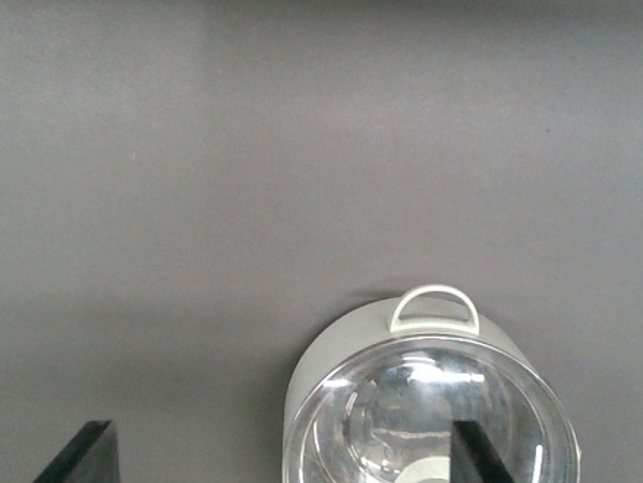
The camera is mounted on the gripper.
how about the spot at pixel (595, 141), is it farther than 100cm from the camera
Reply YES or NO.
NO

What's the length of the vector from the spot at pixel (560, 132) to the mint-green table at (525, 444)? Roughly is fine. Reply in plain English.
I can't answer that: there isn't a mint-green table in the photo.

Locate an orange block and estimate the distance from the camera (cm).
There isn't an orange block in this view.

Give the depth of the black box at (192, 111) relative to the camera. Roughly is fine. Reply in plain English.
The camera can't see the black box from here.

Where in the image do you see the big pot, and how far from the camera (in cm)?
(350, 450), 55cm

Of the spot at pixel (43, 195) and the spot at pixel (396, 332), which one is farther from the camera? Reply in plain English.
The spot at pixel (43, 195) is more distant.

